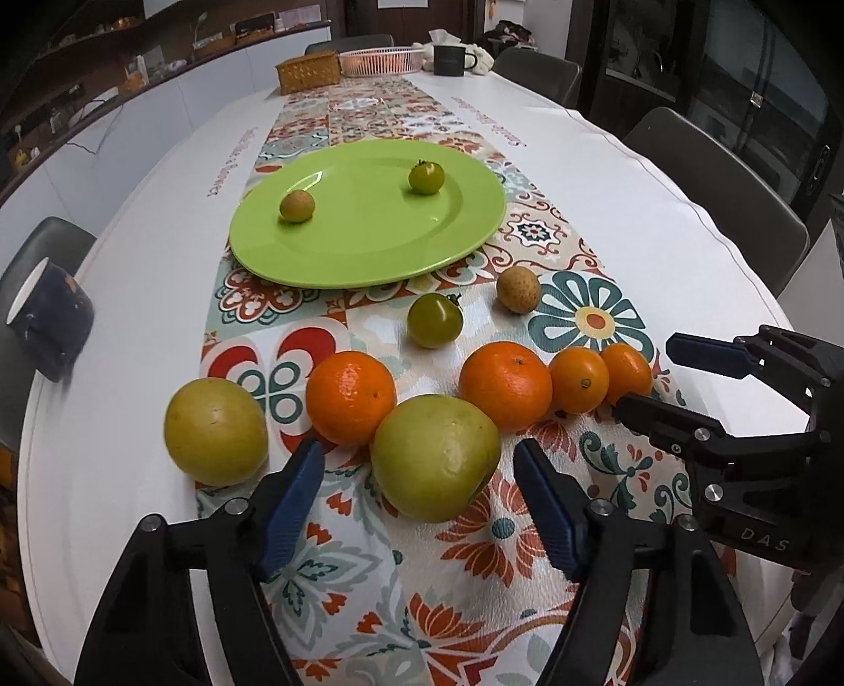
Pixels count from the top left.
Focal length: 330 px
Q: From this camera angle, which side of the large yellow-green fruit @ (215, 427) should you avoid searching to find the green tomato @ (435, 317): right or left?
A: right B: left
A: B: left
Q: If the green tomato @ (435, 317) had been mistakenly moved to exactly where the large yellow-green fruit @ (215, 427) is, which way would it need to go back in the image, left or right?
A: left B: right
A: B: right
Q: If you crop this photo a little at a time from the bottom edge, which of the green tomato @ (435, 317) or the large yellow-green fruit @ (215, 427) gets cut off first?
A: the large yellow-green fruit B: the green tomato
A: A: the large yellow-green fruit
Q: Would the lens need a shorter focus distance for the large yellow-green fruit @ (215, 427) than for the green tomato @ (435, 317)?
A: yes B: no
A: A: yes
